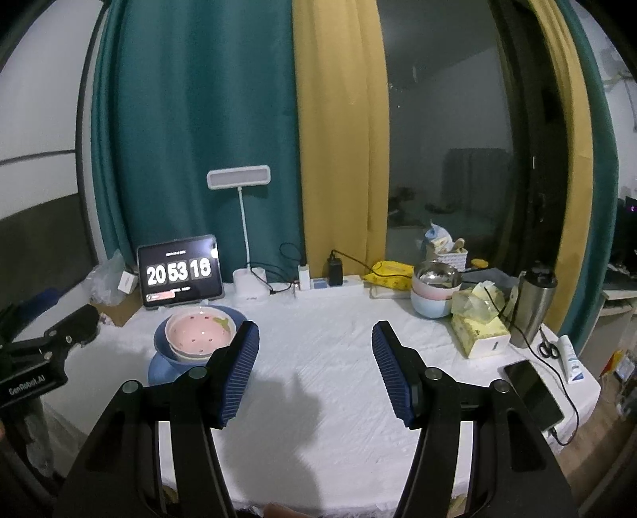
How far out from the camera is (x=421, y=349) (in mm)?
424

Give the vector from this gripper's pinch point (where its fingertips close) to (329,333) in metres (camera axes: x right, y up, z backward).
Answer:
(0.029, -0.119, -0.377)

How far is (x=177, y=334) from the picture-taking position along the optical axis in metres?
0.357

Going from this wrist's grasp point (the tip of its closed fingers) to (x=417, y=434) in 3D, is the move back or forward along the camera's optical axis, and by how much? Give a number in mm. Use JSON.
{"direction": "forward", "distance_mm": 130}

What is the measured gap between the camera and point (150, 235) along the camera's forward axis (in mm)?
642

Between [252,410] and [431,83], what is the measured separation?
118.9cm

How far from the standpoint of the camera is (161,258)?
1.944 feet

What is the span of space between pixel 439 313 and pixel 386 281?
17.8cm

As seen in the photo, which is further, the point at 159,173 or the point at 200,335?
the point at 159,173

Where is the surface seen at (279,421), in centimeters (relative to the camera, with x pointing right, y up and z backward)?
(-5.3, -23.8, -30.3)

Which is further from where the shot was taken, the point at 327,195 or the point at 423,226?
the point at 423,226

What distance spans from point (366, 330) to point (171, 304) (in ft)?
1.680

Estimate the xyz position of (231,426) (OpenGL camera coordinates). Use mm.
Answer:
(-124, -247, -288)

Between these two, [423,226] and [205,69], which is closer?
[205,69]

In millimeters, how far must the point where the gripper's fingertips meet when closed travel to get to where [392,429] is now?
273

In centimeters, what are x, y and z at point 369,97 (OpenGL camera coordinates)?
(12.9, 38.8, -48.3)

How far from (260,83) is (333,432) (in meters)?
0.768

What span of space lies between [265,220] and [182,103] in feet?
1.432

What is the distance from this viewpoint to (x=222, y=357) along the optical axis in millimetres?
87

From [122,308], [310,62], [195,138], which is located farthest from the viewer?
[195,138]

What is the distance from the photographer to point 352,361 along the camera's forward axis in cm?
42.2

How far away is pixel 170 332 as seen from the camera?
0.336 m

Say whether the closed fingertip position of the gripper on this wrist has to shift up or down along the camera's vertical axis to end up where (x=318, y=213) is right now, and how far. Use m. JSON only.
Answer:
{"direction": "up", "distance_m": 0.157}

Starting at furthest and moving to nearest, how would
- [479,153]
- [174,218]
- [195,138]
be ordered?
[479,153], [174,218], [195,138]

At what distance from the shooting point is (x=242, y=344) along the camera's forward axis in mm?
97

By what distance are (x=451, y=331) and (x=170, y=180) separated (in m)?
0.820

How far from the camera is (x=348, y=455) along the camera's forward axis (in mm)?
244
